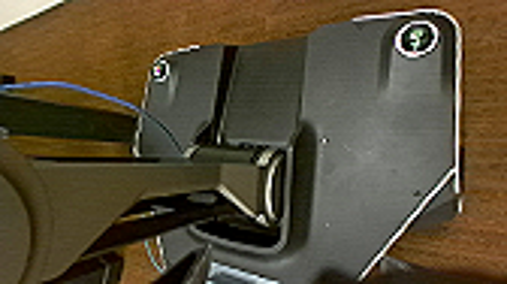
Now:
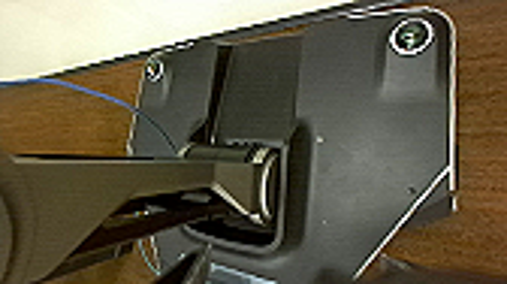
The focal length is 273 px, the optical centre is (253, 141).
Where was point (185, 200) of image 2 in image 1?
[191, 201]
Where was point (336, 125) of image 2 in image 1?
[341, 127]
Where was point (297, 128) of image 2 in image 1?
[303, 129]
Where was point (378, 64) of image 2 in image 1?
[384, 67]
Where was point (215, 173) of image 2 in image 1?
[221, 175]
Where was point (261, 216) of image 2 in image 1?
[266, 217]
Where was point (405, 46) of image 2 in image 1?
[411, 49]
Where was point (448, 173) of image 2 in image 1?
[453, 176]
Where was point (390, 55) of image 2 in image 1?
[396, 58]
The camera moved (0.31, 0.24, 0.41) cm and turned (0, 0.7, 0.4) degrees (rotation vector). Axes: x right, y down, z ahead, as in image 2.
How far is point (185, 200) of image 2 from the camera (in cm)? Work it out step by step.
Match in image 1: (191, 201)
Lens distortion: small
With the camera's turn undone = (191, 201) rotated by (0, -0.7, -0.4) degrees = (188, 202)
Shift in x = 188 - 185 = 3 px, too small to triangulate
Depth ≈ 33.9 cm
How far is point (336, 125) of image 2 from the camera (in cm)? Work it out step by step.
Match in image 1: (341, 127)
Lens distortion: small
With the camera's turn undone = (341, 127) rotated by (0, -0.7, -0.4) degrees = (337, 126)
Shift in x = 337 - 336 = 1 px, too small to triangulate
Depth ≈ 44.6 cm
